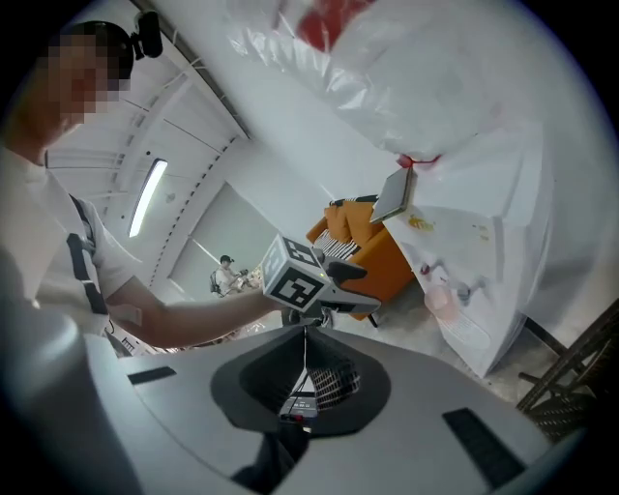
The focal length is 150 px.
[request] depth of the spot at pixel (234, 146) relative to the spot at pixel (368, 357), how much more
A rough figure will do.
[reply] Approximately 8 feet.
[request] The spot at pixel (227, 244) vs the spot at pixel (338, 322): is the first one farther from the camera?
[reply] Yes.
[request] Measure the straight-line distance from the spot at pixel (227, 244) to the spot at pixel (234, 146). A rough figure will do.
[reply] Approximately 7 feet.
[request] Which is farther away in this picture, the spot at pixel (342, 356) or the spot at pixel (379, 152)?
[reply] The spot at pixel (379, 152).
